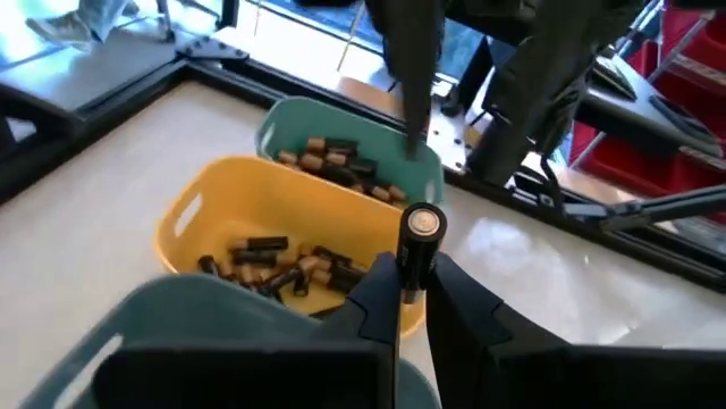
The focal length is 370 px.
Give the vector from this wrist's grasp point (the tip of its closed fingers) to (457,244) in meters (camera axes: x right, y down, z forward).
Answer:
(0.079, 0.017, 0.248)

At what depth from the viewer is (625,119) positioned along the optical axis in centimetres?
72.5

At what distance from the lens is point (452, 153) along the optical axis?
446mm

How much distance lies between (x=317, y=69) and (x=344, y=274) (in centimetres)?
34.0

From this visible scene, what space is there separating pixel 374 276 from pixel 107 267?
214mm

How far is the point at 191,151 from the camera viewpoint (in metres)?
0.323

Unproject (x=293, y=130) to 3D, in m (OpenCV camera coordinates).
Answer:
(-0.068, -0.072, 0.339)

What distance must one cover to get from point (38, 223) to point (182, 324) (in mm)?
130

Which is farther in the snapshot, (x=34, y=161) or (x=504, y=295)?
(x=504, y=295)

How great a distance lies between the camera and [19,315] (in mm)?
193

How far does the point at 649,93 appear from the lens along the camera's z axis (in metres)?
0.876

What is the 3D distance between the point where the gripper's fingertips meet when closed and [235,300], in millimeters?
109

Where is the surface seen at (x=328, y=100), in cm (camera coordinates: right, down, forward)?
(-4.7, -13.2, 45.1)

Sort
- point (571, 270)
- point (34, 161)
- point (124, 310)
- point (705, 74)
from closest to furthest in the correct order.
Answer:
point (124, 310) < point (34, 161) < point (571, 270) < point (705, 74)

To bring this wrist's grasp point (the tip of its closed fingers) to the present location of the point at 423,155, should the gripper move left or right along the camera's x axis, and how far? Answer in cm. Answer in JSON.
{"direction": "right", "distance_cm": 4.4}

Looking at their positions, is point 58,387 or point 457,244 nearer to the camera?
point 58,387

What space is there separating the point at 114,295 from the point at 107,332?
0.075 meters

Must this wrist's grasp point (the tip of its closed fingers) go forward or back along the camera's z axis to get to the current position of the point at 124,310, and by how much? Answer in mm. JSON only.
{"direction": "forward", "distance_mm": 48}

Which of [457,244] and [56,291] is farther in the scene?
[457,244]

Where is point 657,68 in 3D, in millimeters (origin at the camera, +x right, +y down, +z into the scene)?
(1352, -647, 1689)

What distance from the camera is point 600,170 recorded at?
195.0cm

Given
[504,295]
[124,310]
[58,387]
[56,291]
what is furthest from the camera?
[504,295]

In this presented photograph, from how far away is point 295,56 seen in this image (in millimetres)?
507

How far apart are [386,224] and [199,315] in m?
0.137

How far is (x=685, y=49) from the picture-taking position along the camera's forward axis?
1.590m

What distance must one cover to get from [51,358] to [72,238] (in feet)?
0.260

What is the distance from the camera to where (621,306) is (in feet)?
1.237
